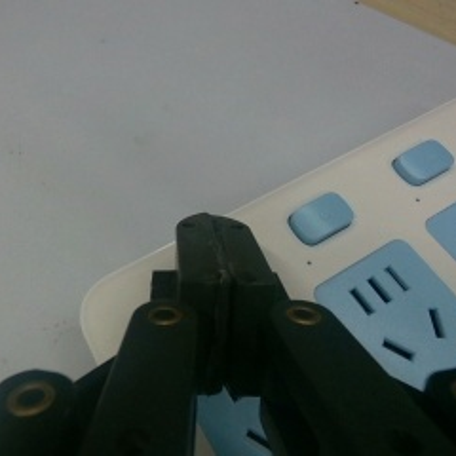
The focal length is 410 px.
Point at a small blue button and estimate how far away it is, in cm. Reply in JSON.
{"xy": [322, 217], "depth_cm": 11.7}
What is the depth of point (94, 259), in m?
0.14
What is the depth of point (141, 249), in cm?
14.6
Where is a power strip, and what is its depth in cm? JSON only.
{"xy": [415, 236], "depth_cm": 11.7}
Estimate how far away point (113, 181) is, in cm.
16.0
